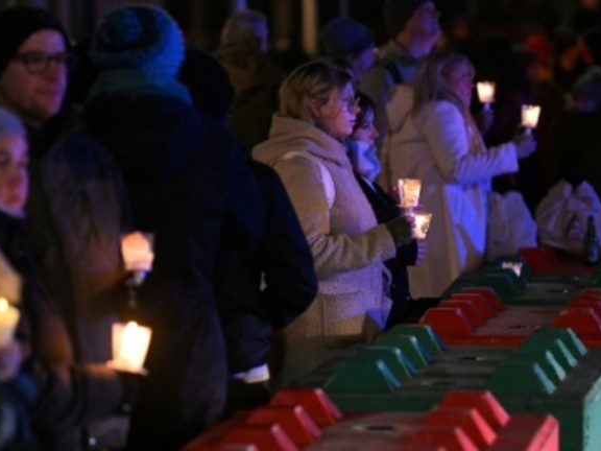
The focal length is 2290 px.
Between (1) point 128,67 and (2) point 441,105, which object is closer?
(1) point 128,67

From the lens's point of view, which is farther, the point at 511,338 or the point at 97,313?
the point at 511,338

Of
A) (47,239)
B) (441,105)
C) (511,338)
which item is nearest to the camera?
(47,239)

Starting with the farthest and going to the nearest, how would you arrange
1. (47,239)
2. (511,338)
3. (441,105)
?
(441,105)
(511,338)
(47,239)

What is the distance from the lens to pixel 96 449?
6377 mm

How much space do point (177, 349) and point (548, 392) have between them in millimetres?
1319

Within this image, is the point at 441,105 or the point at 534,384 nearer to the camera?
the point at 534,384

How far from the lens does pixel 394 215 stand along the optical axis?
34.0 feet

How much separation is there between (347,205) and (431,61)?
3.13m

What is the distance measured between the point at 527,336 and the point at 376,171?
2.08 metres

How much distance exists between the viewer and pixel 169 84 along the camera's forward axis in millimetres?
7050

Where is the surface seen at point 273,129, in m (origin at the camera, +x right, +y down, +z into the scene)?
(-0.11, -0.40, 9.57)

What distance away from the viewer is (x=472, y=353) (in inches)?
335

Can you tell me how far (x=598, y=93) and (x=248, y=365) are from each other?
9.77m

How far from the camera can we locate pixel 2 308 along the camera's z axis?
5586mm

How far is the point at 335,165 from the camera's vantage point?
374 inches

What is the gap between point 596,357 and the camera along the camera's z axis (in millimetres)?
8273

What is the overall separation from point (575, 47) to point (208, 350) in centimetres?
1491

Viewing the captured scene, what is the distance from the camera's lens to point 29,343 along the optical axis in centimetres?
598

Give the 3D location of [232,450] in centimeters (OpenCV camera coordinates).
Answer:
(-18, 60, 617)

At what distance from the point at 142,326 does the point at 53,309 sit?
64 centimetres

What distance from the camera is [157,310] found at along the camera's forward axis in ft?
22.9

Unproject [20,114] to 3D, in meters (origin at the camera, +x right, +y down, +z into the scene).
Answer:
(-0.82, -0.32, 6.71)
